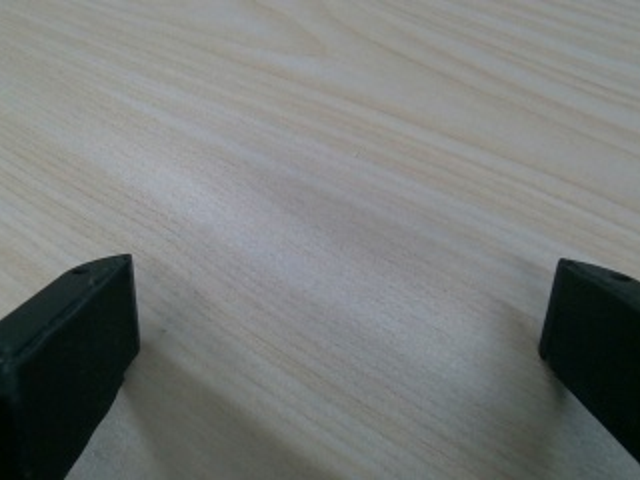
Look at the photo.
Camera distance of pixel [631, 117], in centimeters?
13.6
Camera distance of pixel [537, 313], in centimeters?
10.7
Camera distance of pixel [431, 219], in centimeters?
11.7
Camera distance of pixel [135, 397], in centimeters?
9.4
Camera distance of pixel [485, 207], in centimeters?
12.0
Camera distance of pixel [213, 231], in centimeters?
11.2
